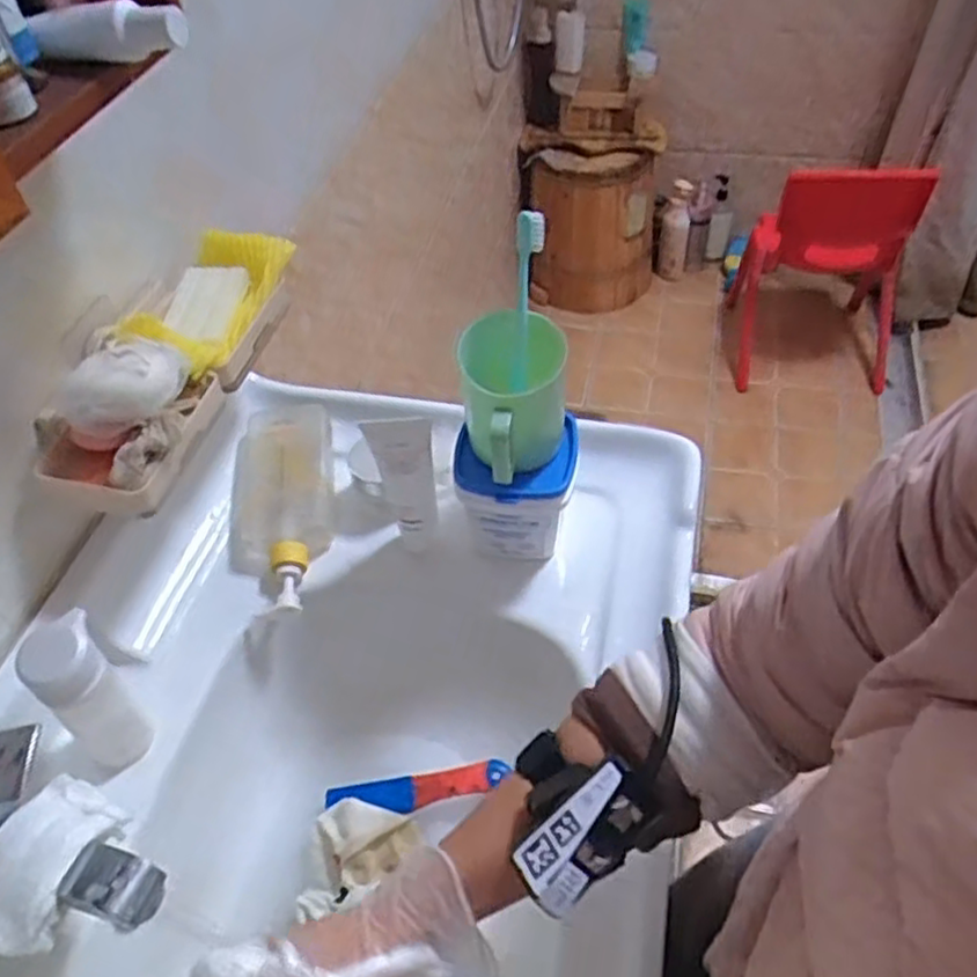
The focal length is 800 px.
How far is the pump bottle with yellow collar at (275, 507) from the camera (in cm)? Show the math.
Edge pixels: (282, 407), (280, 610)
True span ≈ 18.1 cm
Span in the image = sqrt((282 - 280)^2 + (610 - 407)^2) = 203 px
Distance from the camera = focal length * true span / span in the image = 800 * 18.1 / 203 = 71.3 cm
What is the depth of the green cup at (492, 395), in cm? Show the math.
Edge pixels: (509, 309), (509, 484)
True span ≈ 12.9 cm
Span in the image = 484 - 309 = 175 px
Distance from the camera = focal length * true span / span in the image = 800 * 12.9 / 175 = 59.0 cm
